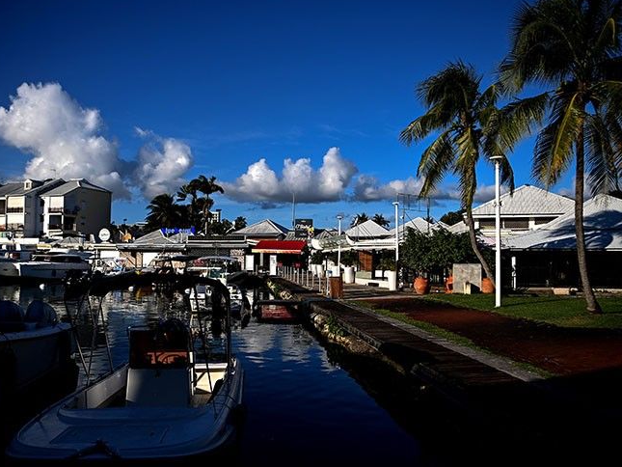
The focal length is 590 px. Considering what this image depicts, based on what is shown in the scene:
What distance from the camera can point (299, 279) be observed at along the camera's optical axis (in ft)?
159

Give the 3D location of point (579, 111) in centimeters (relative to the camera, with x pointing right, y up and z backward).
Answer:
(876, 399, -1944)

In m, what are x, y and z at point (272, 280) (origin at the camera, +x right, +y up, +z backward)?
(-3.29, -3.99, -50.06)

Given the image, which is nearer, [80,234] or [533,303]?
[533,303]

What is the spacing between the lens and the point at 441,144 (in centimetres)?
2947

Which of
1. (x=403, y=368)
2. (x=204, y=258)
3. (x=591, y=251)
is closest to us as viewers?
(x=403, y=368)

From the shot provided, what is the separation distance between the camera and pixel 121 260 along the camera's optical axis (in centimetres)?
6219

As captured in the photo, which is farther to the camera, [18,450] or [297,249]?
[297,249]

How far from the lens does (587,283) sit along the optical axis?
20.8m

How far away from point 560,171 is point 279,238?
197 ft

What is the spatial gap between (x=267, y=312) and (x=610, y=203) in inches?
880

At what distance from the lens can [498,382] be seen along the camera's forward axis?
1104 cm

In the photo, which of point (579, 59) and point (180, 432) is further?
point (579, 59)

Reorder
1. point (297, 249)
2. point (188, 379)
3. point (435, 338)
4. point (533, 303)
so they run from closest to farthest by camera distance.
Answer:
point (188, 379) → point (435, 338) → point (533, 303) → point (297, 249)

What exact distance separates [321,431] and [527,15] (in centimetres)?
1690

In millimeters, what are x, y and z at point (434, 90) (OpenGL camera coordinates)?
(6182, 7178, -29651)

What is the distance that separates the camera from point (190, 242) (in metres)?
59.4

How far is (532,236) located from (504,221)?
11248mm

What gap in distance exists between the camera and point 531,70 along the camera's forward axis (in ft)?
67.9

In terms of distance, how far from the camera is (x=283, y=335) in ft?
78.6

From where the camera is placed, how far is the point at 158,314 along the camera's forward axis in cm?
3117

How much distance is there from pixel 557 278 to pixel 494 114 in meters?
17.0

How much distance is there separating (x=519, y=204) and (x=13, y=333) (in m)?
41.7
